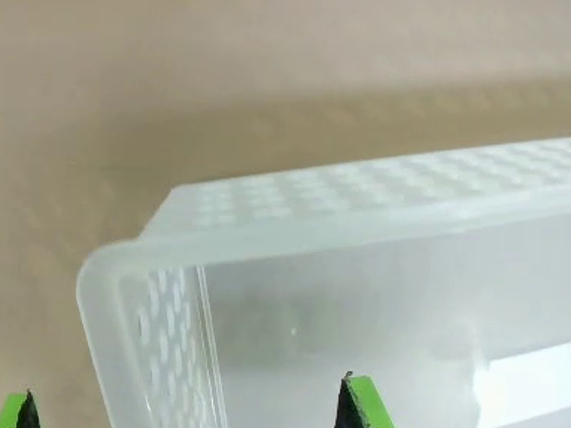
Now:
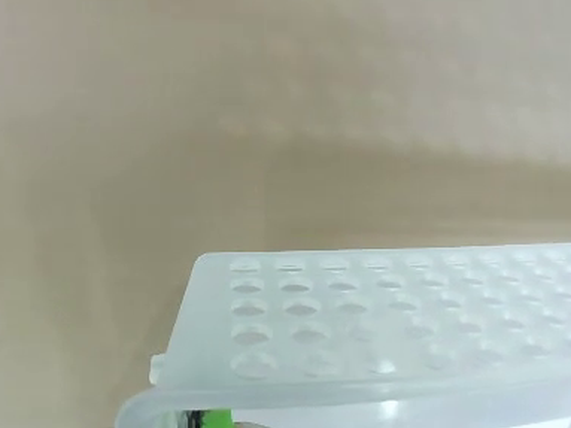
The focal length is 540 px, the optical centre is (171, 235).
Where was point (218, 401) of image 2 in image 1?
moved
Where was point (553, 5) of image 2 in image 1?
out of view
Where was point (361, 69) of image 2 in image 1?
out of view
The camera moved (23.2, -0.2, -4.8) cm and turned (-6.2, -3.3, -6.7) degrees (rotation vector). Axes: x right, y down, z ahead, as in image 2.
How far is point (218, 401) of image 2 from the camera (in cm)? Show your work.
Match in image 1: it moved, so can't triangulate
Estimated depth ≈ 9.4 cm
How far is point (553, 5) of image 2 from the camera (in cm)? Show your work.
Match in image 1: out of view, so can't triangulate
Estimated depth ≈ 12.3 cm
